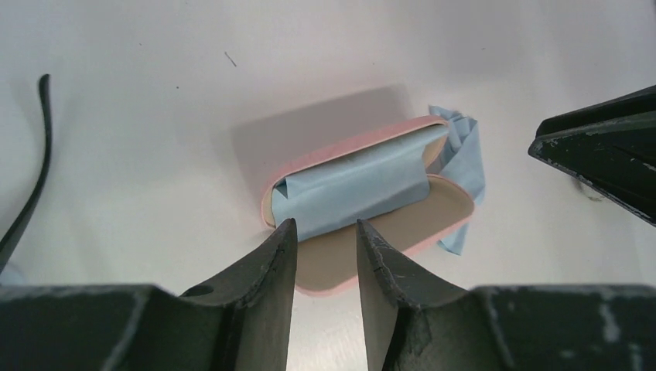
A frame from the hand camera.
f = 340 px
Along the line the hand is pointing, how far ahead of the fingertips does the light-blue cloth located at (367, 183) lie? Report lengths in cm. 9.0 cm
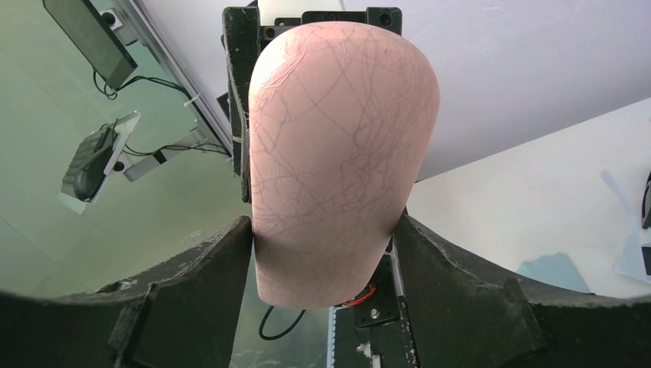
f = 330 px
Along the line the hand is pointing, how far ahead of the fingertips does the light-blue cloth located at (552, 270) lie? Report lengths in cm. 10.3 cm
